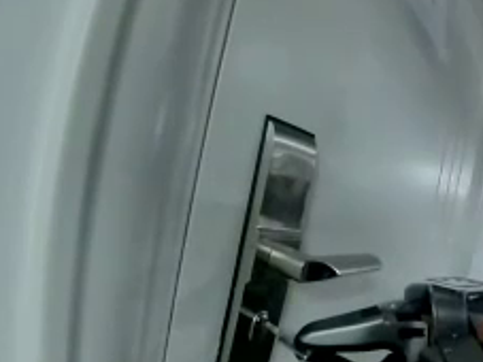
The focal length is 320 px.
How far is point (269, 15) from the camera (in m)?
0.267
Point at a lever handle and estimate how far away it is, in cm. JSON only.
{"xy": [288, 262], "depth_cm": 28.9}
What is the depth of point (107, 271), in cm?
19.8
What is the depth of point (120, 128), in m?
0.185
